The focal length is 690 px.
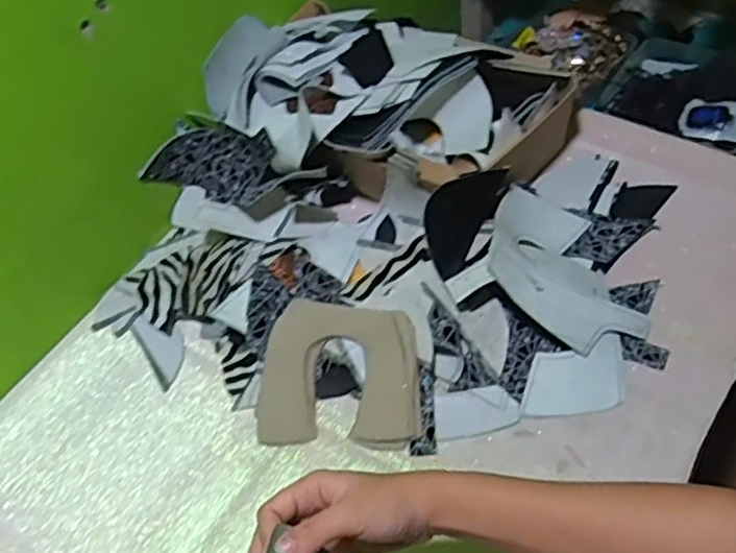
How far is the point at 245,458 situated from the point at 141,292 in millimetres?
230

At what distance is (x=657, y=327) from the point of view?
2.247ft

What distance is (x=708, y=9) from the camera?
1.16m

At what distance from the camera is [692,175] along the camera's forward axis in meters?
0.77

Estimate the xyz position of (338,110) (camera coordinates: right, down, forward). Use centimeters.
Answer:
(-3.1, -17.3, 72.1)

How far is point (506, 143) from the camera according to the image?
0.70 metres

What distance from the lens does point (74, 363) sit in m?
0.73

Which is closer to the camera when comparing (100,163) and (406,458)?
(406,458)

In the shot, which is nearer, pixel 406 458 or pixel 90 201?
pixel 406 458

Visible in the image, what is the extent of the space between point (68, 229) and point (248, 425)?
28.0cm

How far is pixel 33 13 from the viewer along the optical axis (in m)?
0.59

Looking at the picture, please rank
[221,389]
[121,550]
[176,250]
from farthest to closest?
[176,250]
[221,389]
[121,550]

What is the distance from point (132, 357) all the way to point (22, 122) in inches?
9.98

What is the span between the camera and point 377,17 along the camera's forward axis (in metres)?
0.83

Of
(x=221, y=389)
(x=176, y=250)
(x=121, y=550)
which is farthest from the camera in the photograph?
(x=176, y=250)

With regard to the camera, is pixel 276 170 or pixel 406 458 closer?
pixel 406 458

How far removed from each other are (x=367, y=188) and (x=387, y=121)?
0.398 feet

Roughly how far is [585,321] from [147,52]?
0.51 metres

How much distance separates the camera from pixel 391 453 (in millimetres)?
642

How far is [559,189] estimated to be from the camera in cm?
77.1

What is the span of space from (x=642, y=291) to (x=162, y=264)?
1.697 feet

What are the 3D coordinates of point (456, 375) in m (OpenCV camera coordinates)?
(0.085, 0.095, 0.669)

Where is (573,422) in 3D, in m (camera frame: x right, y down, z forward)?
(0.189, 0.134, 0.639)
